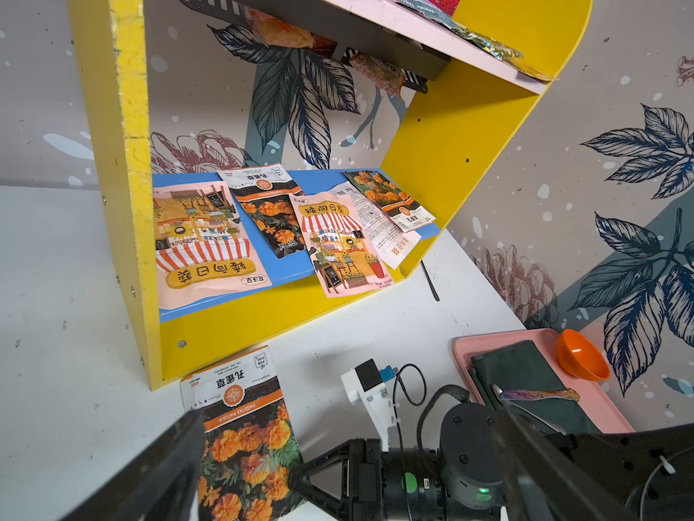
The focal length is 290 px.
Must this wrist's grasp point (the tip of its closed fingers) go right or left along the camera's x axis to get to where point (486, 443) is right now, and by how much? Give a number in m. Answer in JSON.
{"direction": "right", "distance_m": 0.106}

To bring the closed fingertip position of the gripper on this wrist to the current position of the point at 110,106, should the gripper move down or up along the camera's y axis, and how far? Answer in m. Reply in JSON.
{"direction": "up", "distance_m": 0.130}

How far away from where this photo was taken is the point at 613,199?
0.634 m

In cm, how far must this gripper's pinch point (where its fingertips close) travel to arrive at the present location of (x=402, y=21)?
23.1

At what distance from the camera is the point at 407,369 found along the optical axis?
0.512 meters

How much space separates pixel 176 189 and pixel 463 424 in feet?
1.307

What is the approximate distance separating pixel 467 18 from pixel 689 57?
0.443 metres

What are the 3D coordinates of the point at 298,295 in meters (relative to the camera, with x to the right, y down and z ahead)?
(-0.084, 0.057, 0.513)

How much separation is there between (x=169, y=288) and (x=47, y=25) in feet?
1.331

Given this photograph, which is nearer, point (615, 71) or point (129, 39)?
point (129, 39)

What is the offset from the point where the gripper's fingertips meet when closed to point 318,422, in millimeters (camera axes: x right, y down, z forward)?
(-39, 156, 304)

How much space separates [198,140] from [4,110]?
0.255 meters

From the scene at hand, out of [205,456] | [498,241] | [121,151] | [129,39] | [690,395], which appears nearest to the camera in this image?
[129,39]

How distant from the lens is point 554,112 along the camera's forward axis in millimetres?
713

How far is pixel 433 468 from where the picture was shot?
0.275m

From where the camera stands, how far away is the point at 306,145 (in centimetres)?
68.3

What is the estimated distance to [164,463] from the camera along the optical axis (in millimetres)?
76

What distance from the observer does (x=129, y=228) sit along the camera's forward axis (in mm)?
214

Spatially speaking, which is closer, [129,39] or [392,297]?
[129,39]

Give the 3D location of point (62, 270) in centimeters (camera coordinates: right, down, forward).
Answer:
(-38.6, 1.2, 40.0)

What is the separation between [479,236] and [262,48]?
746 millimetres

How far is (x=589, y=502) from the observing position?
0.199ft

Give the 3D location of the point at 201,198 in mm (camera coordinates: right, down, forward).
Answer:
(-188, -75, 378)

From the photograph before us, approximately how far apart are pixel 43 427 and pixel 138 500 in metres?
0.360

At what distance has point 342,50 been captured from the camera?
1.314 ft

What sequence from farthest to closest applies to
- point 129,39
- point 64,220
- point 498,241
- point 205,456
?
point 498,241, point 64,220, point 205,456, point 129,39
